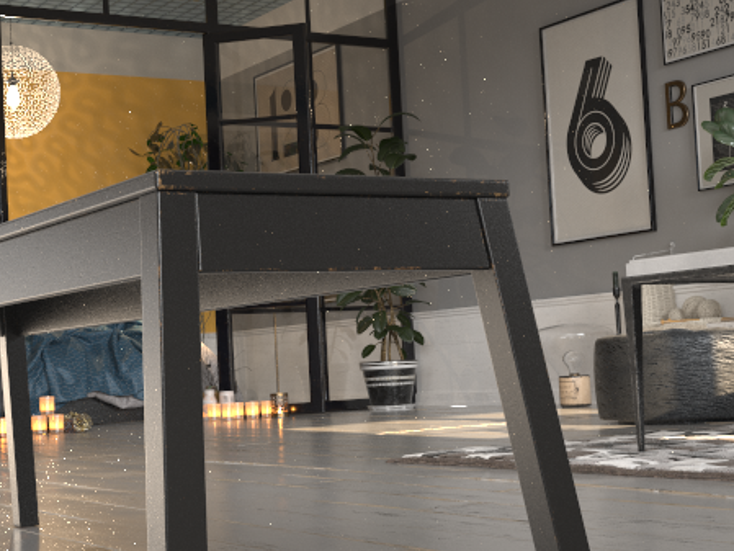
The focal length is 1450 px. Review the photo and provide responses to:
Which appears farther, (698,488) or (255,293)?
(698,488)

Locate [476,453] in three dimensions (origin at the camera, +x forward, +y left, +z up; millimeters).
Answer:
(3839, -291, -473)

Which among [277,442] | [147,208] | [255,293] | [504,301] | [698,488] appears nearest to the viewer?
[147,208]

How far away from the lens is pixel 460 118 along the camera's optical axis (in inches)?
350

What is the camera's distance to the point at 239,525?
2605 mm

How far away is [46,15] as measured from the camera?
26.8 ft

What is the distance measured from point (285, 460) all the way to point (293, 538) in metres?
2.01

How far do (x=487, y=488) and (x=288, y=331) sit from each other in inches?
215

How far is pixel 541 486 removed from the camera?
1.41 m

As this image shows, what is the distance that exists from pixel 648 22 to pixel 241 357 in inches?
119

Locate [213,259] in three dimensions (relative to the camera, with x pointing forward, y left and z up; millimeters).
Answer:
(1275, 136, 14)

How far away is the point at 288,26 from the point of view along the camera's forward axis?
8589 mm

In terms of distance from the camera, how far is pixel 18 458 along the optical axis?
2.74m

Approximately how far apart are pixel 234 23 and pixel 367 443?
14.4 ft

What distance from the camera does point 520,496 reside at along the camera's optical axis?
289cm

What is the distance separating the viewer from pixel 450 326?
8988mm

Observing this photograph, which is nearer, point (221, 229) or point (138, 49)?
point (221, 229)

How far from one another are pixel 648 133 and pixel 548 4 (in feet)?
3.73

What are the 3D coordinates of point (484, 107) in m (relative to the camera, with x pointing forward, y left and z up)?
(8.67, -0.70, 1.01)

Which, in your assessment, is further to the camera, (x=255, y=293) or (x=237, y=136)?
(x=237, y=136)

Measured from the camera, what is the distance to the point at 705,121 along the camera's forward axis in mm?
6543

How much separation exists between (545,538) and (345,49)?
802cm

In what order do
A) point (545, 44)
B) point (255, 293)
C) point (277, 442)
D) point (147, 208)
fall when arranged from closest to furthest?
point (147, 208) < point (255, 293) < point (277, 442) < point (545, 44)
